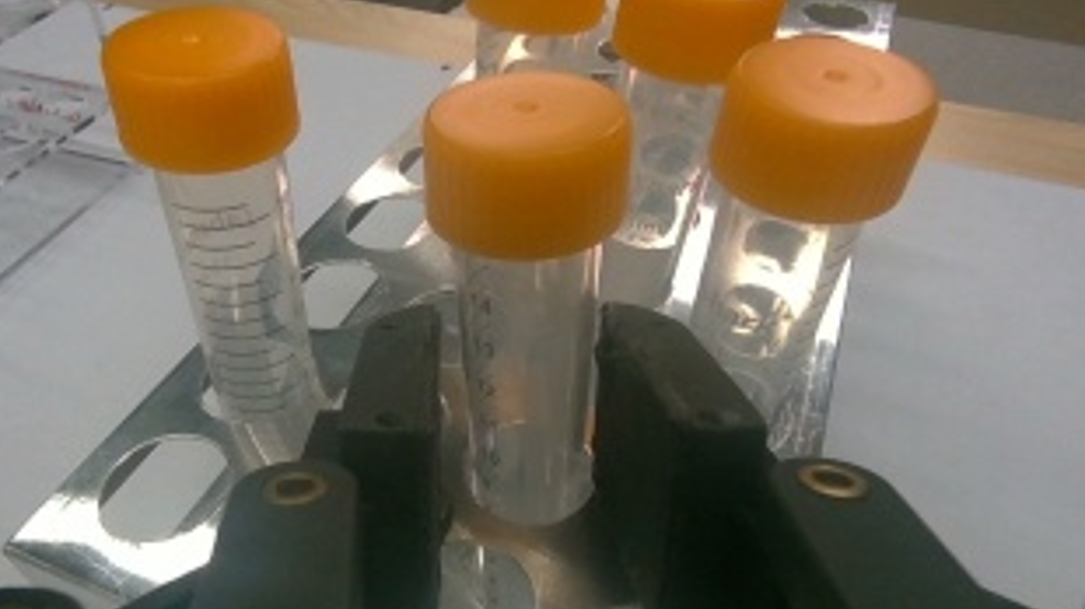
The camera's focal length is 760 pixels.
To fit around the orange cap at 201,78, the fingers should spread 0.8 in.
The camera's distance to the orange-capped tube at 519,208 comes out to 2.6 in.
